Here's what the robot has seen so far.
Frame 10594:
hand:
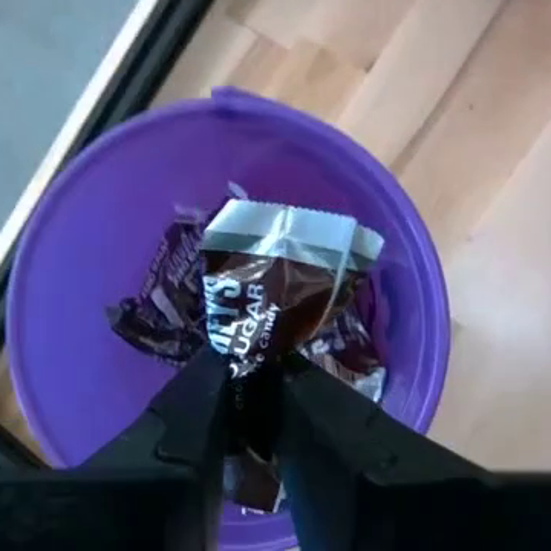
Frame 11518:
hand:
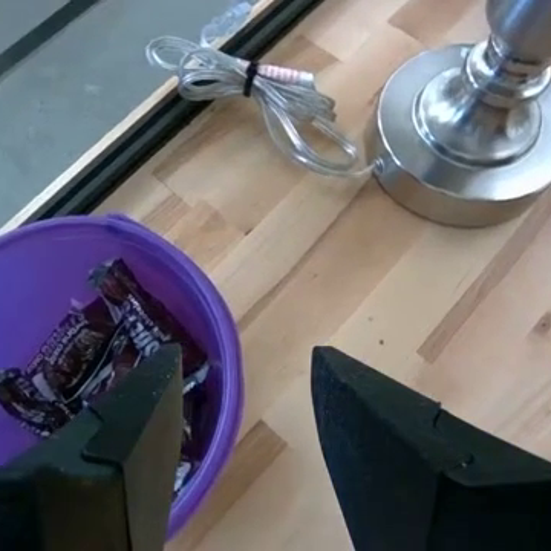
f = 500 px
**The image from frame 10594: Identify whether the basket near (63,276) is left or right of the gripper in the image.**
Left

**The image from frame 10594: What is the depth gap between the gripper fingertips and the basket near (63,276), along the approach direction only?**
8.7 centimeters

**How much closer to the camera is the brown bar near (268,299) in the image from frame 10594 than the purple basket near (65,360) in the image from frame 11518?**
18.1 centimeters

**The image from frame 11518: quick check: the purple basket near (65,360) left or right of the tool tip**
Left

